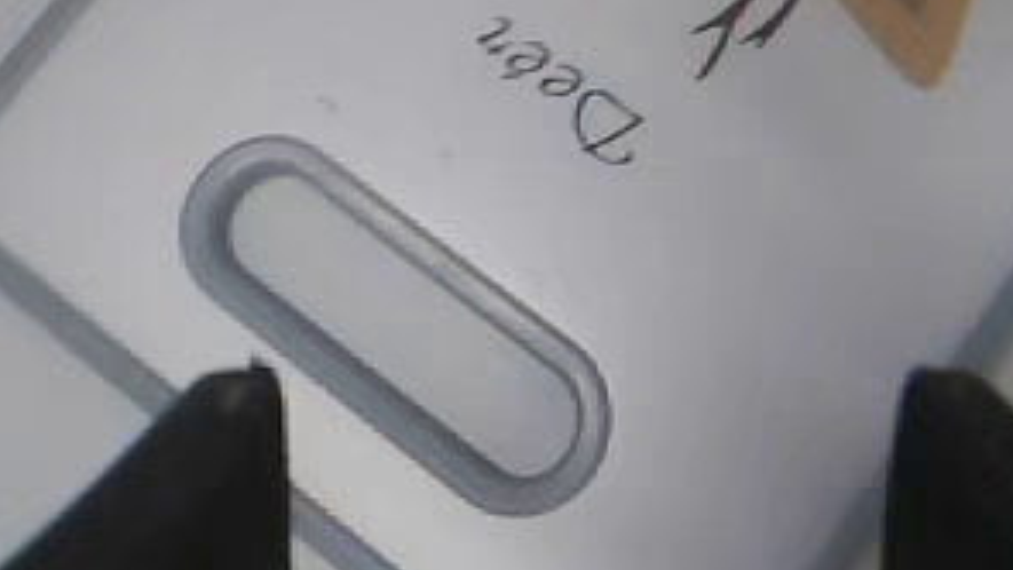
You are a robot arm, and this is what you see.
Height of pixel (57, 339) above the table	0 centimetres
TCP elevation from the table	26 centimetres
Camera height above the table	38 centimetres
